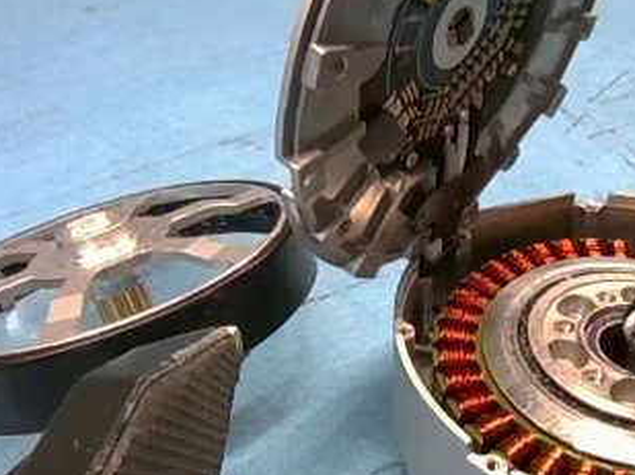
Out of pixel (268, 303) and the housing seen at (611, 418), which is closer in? The housing seen at (611, 418).
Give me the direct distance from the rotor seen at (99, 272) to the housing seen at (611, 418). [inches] Roughly 3.8 in.
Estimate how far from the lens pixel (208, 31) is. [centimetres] Roughly 36.6 cm.
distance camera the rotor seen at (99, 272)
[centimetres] Roughly 15.7 cm.
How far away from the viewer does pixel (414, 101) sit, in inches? Roughly 5.4 in.
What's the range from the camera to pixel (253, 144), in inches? Roughly 10.9 in.
